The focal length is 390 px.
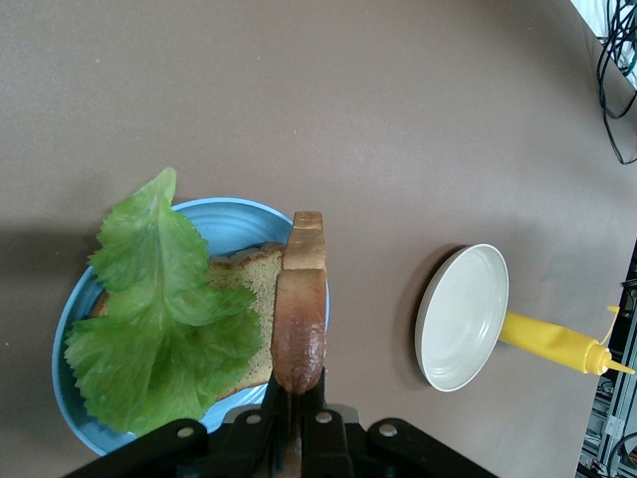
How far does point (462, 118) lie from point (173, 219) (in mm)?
365

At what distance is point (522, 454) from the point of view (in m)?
0.808

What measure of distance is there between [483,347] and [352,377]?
24.5cm

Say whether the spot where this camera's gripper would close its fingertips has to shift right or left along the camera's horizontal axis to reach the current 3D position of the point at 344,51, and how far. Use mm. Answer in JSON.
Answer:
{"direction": "right", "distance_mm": 30}

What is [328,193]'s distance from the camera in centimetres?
34.8

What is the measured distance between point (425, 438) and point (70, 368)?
0.215 metres

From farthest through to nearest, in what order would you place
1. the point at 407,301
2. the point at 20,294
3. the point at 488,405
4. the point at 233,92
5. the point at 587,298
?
the point at 587,298 → the point at 488,405 → the point at 407,301 → the point at 233,92 → the point at 20,294

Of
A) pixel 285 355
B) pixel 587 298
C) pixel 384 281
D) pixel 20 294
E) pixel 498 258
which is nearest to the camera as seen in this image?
pixel 285 355

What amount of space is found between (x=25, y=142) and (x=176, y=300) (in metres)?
0.119

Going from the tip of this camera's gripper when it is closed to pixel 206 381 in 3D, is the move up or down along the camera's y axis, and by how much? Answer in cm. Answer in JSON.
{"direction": "down", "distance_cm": 3.5}

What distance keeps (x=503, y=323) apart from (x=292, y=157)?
17.20 inches

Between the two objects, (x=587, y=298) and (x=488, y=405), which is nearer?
(x=488, y=405)

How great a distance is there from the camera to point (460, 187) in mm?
478

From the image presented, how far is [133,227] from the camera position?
224 millimetres

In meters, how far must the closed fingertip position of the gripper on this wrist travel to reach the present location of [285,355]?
0.036

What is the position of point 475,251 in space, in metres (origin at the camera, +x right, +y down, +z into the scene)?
(0.198, 0.011, 0.497)

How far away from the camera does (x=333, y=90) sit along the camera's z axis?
0.330 metres

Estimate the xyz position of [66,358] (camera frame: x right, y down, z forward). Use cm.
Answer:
(-14.9, 6.7, 22.2)

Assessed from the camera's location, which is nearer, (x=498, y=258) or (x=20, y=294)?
(x=20, y=294)

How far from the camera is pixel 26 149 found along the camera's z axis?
209 mm

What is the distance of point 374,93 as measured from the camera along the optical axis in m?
0.359

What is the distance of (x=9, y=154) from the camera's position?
205mm

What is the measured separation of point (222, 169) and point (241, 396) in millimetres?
185

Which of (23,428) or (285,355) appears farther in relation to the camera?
(23,428)

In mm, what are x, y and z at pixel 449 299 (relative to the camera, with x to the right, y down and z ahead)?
(166, 73, 502)

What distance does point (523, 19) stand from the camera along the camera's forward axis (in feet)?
1.629

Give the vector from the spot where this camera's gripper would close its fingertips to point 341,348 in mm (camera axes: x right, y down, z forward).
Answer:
(31, 46, 233)
